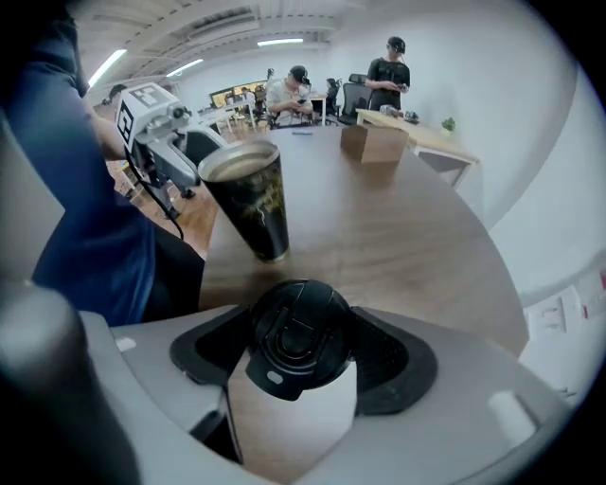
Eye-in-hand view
Q1. How far is the spot at pixel (423, 256) from me, looking through this camera?
A1. 23.4 centimeters from the camera.

Q2. Looking at this photo, is the spot at pixel (319, 367) farther from the camera than the cup located at (248, 204)? Return a boolean.
A2. false

Q3. From this vantage point, how far off is the spot at pixel (426, 309)?
A3. I'd say 18.0 centimeters.

Q4. Say the depth of the spot at pixel (239, 286).
A4. About 22.1 centimeters from the camera.

Q5. I need the actual distance from the cup located at (248, 204) to the spot at pixel (413, 170), not the on-screen one.
A5. I get 58.4 centimeters.

Q6. Which is the closer of the two, the spot at pixel (413, 170) or the spot at pixel (385, 266)?
A6. The spot at pixel (385, 266) is closer to the camera.

Q7. How far does the spot at pixel (327, 236) lie from the point of view of this shot?
A7. I'd say 27.2 centimeters.

Q8. How much distance lies between the spot at pixel (319, 367) and the spot at pixel (423, 256), point to point?
A8. Approximately 28.3 centimeters.

